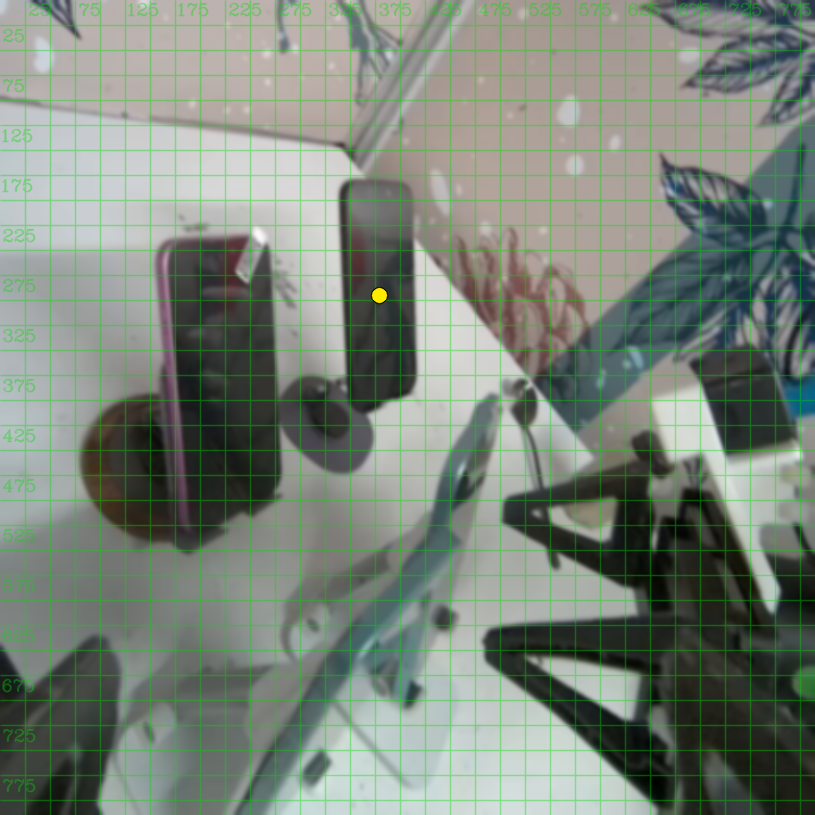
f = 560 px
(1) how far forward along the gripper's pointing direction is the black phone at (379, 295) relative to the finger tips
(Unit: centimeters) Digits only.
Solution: 30.1
